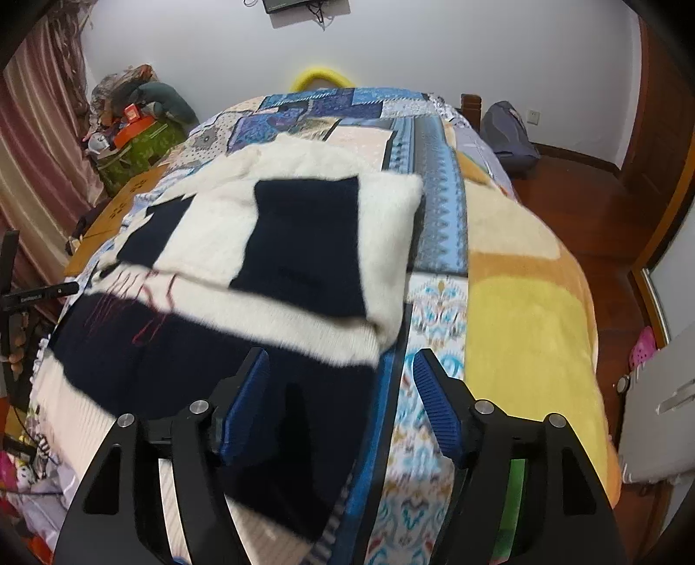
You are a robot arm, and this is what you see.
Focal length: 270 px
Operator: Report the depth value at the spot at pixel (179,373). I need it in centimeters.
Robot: 13.4 cm.
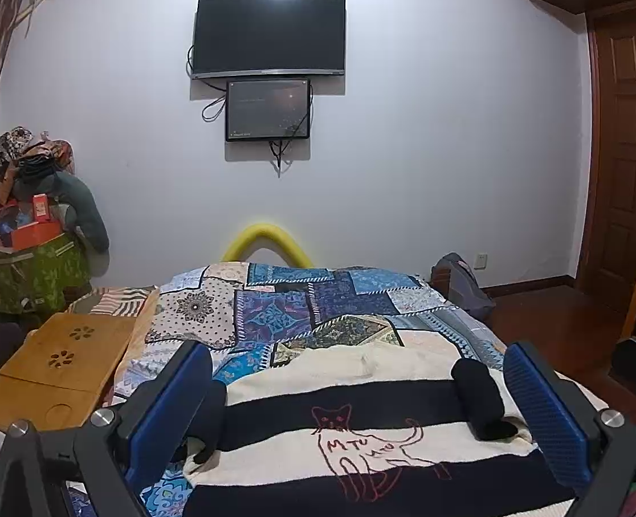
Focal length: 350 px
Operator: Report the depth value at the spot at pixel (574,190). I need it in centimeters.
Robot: 195.9 cm.
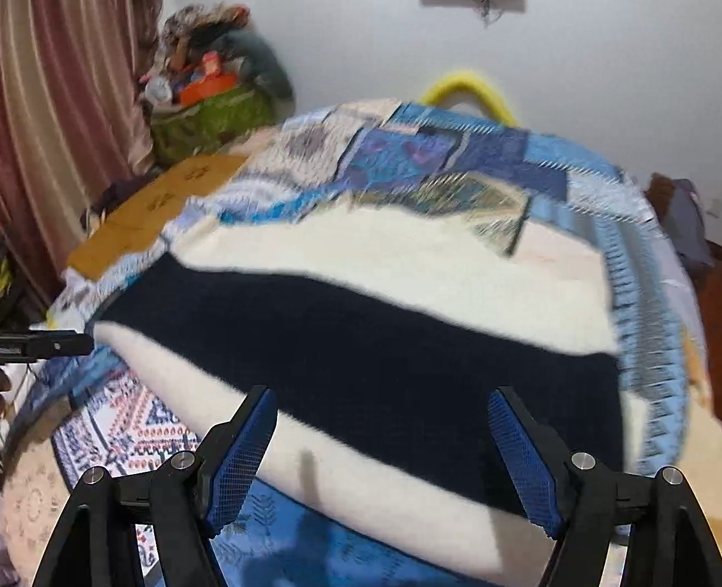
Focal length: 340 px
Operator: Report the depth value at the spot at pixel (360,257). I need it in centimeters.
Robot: 27.2 cm.
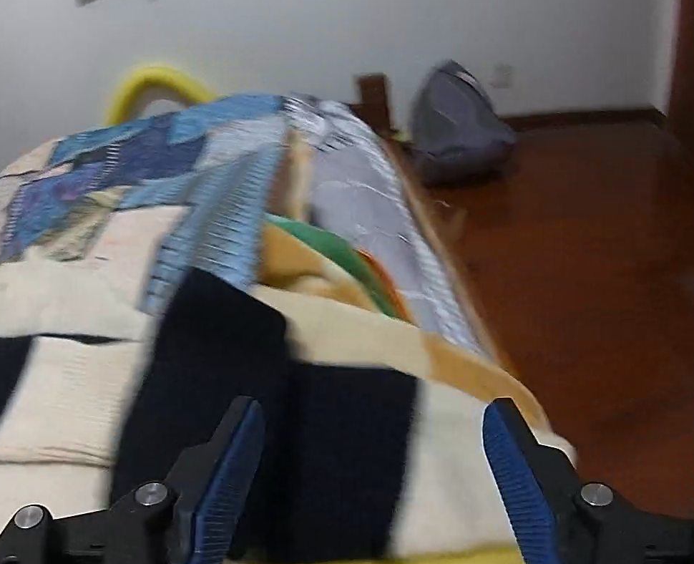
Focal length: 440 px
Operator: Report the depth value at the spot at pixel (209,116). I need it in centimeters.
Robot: 68.4 cm.
